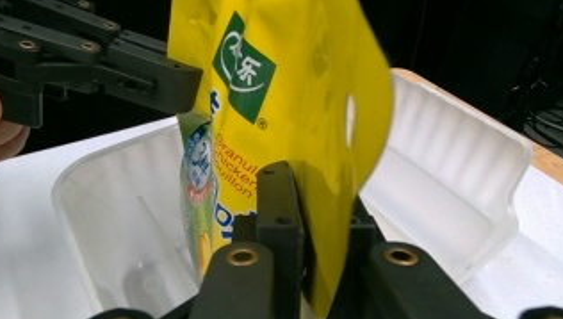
Query: If I'm looking through this camera, how far away is the pouch at pixel (282, 114)?
Result: ~0.102 metres
Query: What depth does the camera see the tub at pixel (460, 168) at?
Result: ~0.256 metres
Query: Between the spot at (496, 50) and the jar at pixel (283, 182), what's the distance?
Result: I don't see a jar.
